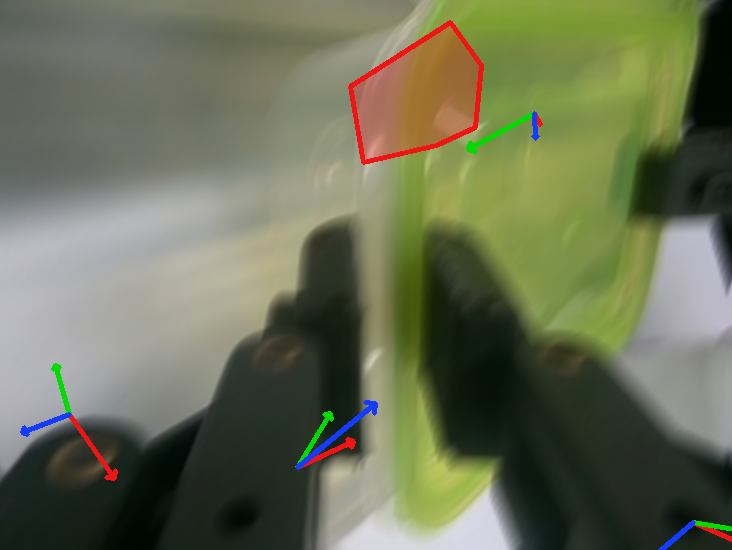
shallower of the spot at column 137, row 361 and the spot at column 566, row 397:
The spot at column 566, row 397.
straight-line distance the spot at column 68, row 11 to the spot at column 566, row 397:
13.0cm.
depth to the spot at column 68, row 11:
12.4cm.
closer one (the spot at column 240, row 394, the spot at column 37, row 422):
The spot at column 240, row 394.
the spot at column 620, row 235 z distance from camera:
20.2cm.
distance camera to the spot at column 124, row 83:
13.0cm.
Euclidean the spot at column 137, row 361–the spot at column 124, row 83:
6.5cm.
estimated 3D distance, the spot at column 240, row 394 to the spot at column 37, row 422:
6.3cm.
